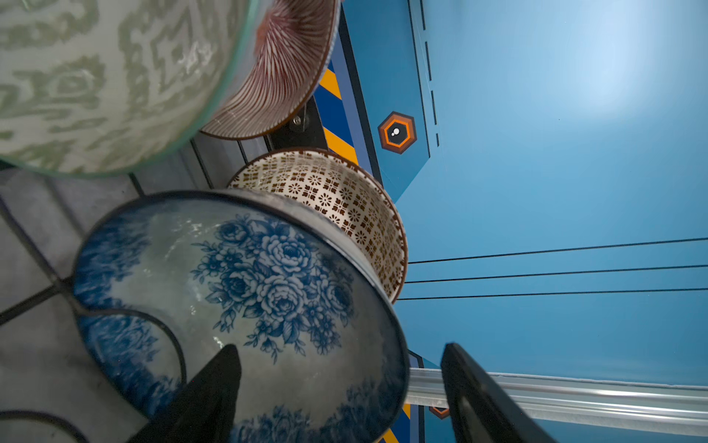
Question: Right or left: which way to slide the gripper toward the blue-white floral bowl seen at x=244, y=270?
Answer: From what I can see, left.

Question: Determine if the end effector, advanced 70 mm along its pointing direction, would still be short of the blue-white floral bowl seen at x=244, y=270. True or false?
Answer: false

